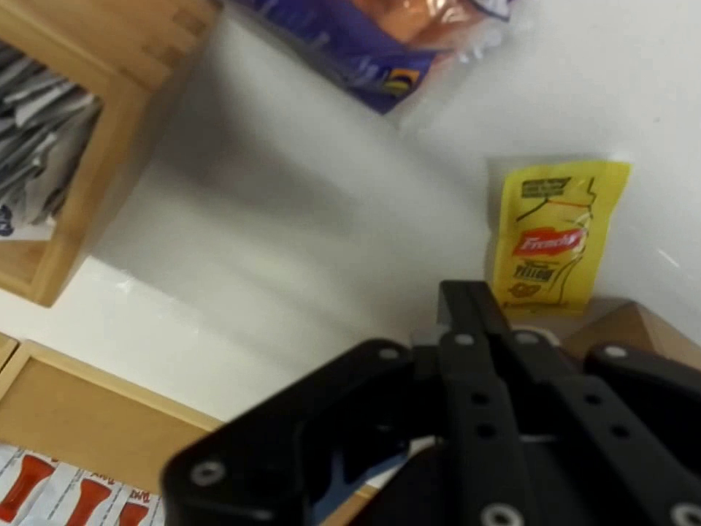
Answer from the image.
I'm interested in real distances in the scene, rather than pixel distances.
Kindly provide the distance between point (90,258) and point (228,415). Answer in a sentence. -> It's about 12.5 centimetres.
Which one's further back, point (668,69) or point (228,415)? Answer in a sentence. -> My answer is point (228,415).
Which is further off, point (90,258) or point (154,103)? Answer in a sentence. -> It's point (90,258).
